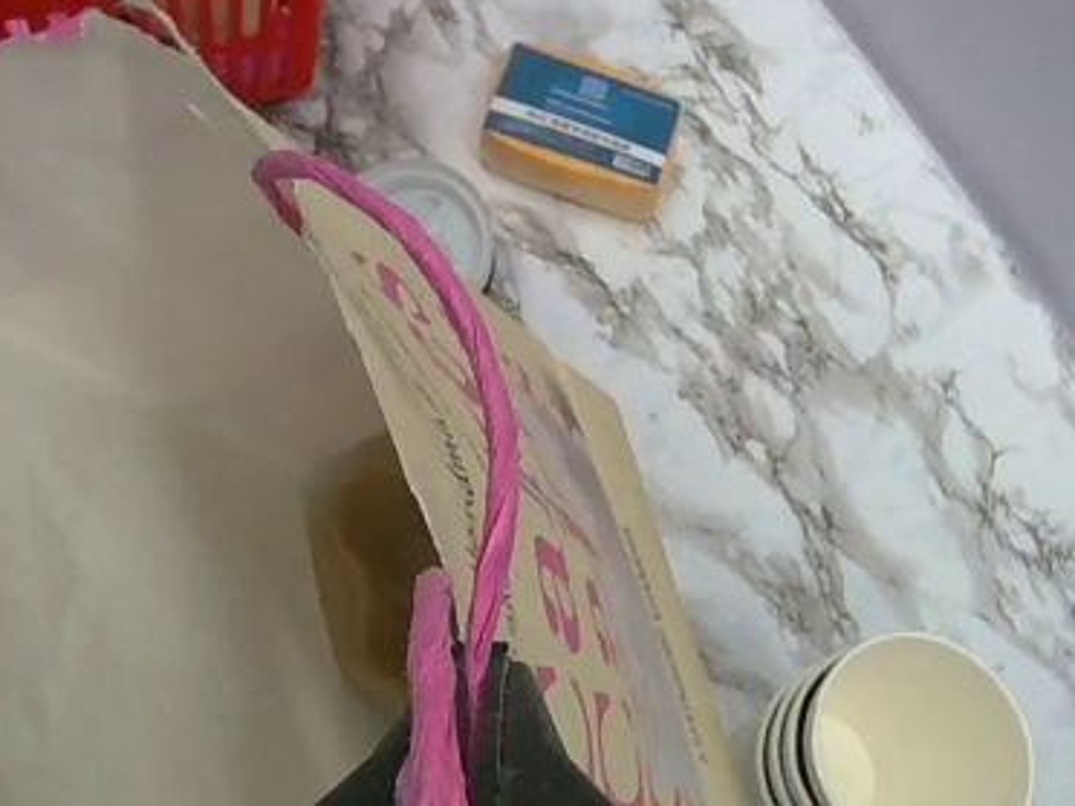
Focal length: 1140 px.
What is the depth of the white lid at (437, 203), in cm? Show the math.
Actual size ≈ 7.7 cm
Opposite edges: (393, 159), (494, 259)
Size in the image = sqrt((494 - 393)^2 + (259 - 159)^2) = 142 px
Depth = focal length * actual size / size in the image = 1140 * 7.7 / 142 = 61.8 cm
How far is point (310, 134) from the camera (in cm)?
63.5
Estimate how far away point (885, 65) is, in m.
0.703
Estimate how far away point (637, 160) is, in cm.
62.2
